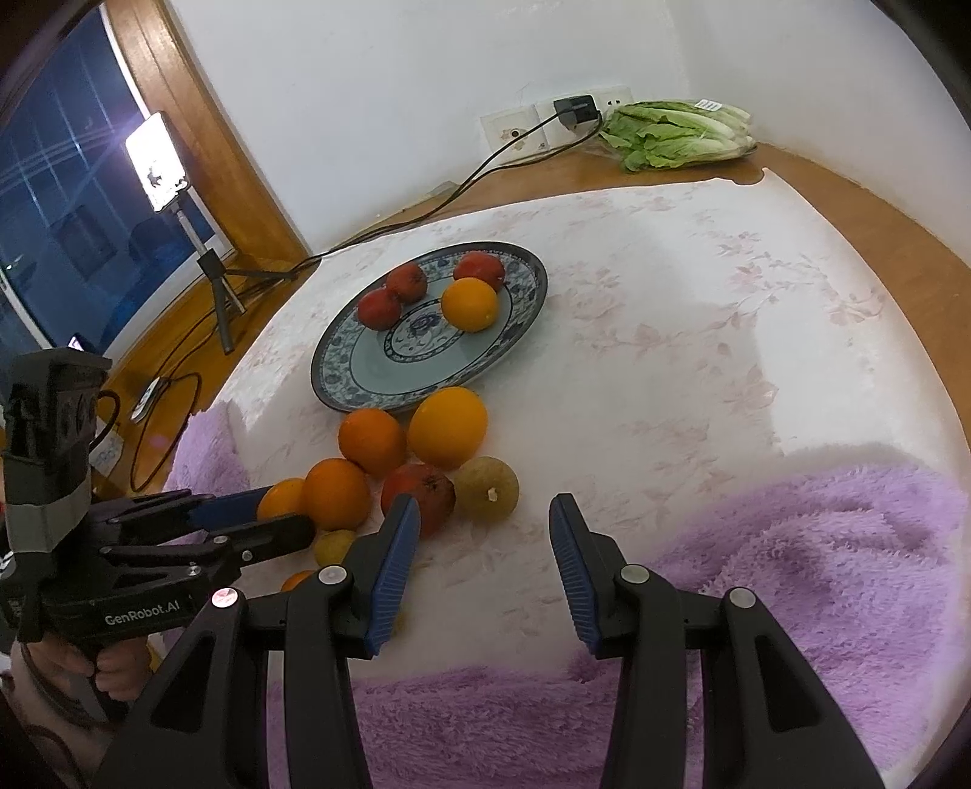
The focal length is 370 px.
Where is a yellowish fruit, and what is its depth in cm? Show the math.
Position in the image: (446, 431)
Opposite edges: (418, 408), (479, 446)
Apparent size = sqrt((479 - 418)^2 + (446 - 408)^2) = 72 px
Actual size: about 3.3 cm
Distance from the camera = focal length * actual size / apparent size = 370 * 3.3 / 72 = 17.0 cm
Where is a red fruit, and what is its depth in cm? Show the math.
Position in the image: (419, 480)
Opposite edges: (387, 477), (450, 515)
Apparent size = sqrt((450 - 387)^2 + (515 - 477)^2) = 74 px
Actual size: about 3.1 cm
Distance from the camera = focal length * actual size / apparent size = 370 * 3.1 / 74 = 15.5 cm
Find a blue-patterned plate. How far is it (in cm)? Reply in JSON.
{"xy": [362, 368], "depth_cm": 25.1}
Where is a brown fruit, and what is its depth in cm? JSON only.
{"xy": [409, 283], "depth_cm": 26.8}
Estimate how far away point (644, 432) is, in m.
0.16
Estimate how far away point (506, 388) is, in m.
0.20
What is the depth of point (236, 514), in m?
0.17
